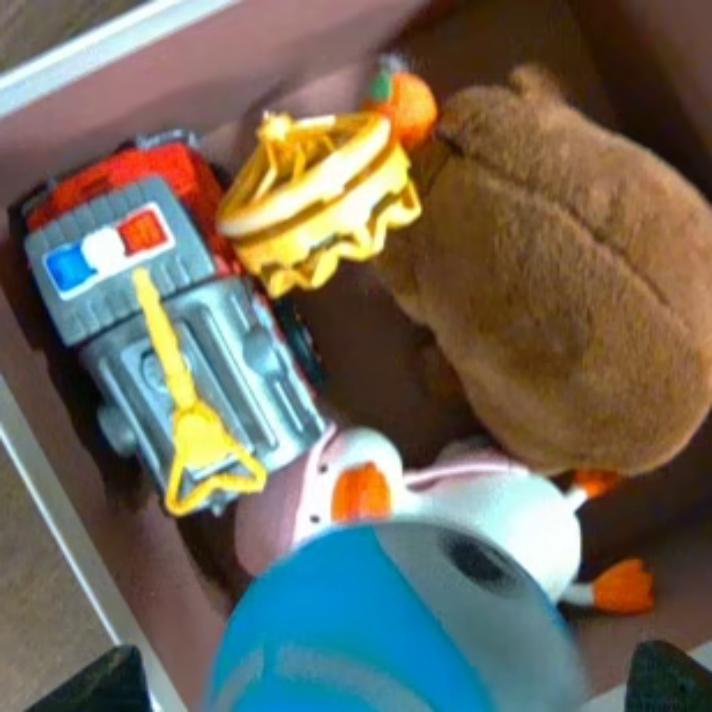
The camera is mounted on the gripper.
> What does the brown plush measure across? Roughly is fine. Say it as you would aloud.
nine centimetres
